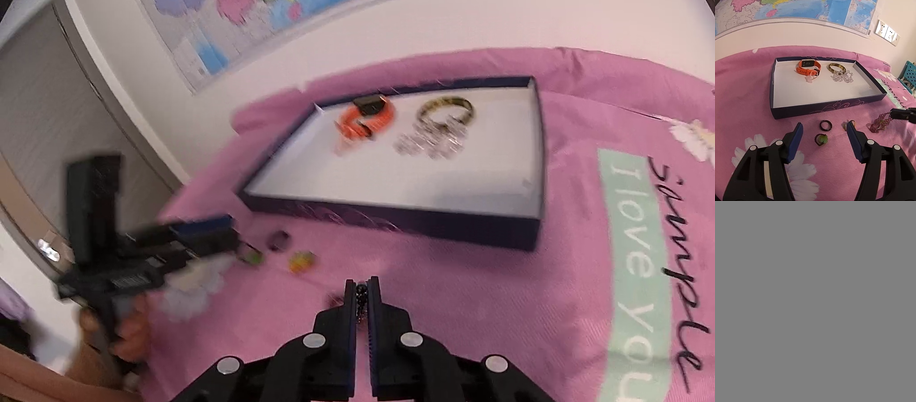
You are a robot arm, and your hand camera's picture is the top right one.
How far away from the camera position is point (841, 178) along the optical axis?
0.339ft

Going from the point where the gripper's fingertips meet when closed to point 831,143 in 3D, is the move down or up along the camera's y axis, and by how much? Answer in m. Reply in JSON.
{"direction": "down", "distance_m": 0.038}

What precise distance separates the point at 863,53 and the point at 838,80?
29.7cm

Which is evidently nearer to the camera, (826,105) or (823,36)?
(826,105)

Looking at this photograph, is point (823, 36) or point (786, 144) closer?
point (786, 144)

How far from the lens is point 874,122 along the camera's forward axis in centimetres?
18.0

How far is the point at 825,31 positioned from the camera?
0.958ft

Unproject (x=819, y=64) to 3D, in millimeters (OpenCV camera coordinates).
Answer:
(9, -109, 272)

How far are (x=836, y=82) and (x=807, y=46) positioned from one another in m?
0.191

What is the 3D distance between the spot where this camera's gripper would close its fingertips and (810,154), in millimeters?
52

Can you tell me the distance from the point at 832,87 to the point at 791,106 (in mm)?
128

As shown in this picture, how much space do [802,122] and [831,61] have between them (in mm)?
240

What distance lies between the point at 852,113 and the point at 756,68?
314 millimetres

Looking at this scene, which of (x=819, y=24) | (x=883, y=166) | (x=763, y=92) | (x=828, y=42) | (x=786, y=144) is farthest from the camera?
(x=828, y=42)

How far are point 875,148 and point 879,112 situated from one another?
18.5 centimetres

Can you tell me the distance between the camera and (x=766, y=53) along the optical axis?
0.275 meters

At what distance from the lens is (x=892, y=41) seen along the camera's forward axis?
1.145 ft

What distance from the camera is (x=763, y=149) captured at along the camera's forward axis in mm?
72

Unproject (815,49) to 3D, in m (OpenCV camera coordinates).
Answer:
(-0.006, -0.194, 0.326)

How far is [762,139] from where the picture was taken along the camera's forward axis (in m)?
0.127

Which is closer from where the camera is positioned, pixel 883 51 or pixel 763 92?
pixel 763 92

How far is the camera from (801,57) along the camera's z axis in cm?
26.8

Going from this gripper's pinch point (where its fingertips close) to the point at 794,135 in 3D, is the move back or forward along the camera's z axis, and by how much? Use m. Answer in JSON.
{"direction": "back", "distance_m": 0.040}

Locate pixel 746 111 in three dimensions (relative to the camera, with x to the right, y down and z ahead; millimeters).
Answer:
(-138, 22, 152)

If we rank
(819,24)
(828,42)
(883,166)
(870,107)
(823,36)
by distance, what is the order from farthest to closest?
(828,42) > (823,36) > (819,24) > (870,107) > (883,166)

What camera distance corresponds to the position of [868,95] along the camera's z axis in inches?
9.65

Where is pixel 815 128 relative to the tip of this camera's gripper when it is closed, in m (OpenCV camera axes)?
(-0.013, 0.014, 0.028)
